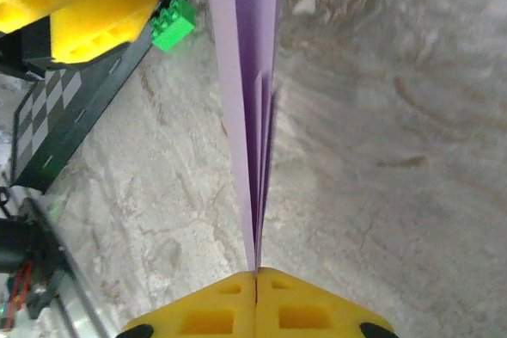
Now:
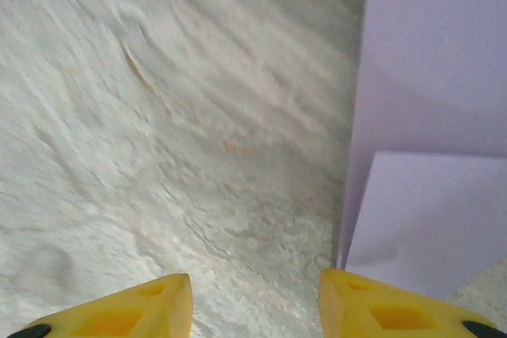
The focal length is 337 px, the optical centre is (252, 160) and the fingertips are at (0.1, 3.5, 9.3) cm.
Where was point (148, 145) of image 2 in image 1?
[227, 172]
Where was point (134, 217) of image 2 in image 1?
[215, 216]
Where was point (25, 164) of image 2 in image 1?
[168, 192]
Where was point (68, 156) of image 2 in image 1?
[188, 184]
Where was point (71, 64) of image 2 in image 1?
[196, 136]
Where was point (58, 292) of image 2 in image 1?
[170, 269]
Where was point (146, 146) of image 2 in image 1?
[226, 173]
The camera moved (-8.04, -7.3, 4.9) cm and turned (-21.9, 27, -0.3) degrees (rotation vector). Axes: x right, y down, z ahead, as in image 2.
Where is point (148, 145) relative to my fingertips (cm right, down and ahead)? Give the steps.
In image 1: (227, 172)
Lens distortion: small
Corrected for the turn = (227, 172) rotated by (21.9, -27, 0.3) degrees = (37, 25)
Disparity in y = 25 - 145 = -120 px
Pixels from centre = 25 - 160 = -135 px
Depth = (focal length * move down - pixels from centre * move ahead) / disparity = (337 * (-7.3) - (-135) * 4.9) / (-120) = (-2460.1 - (-661.5)) / (-120) = -1798.6 / (-120) = 15.0 cm
Right of the camera = (x - centre x) * depth / focal length = (148 - 252) * 15.0 / 337 = -4.6 cm
Down from the camera = (y - centre y) * depth / focal length = (145 - 160) * 15.0 / 337 = -0.7 cm
From the fingertips = (right, down, depth) - fingertips = (-4.6, -0.7, 15.0) - (0.1, 3.5, 9.3) = (-4.7, -4.2, 5.7) cm
Would closing now pinch that exact spot? no
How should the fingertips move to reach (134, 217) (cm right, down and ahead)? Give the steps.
In image 1: (215, 216)
Lens distortion: small
Corrected for the turn = (215, 216) rotated by (21.9, -27, 0.3) degrees = (27, 80)
Disparity in y = 80 - 217 = -137 px
Pixels from centre = 80 - 160 = -80 px
Depth = (focal length * move down - pixels from centre * move ahead) / disparity = (337 * (-7.3) - (-80) * 4.9) / (-137) = (-2460.1 - (-392)) / (-137) = -2068.1 / (-137) = 15.1 cm
Right of the camera = (x - centre x) * depth / focal length = (134 - 252) * 15.1 / 337 = -5.3 cm
Down from the camera = (y - centre y) * depth / focal length = (217 - 160) * 15.1 / 337 = 2.6 cm
From the fingertips = (right, down, depth) - fingertips = (-5.3, 2.6, 15.1) - (0.1, 3.5, 9.3) = (-5.4, -0.9, 5.8) cm
Would closing now pinch that exact spot? no
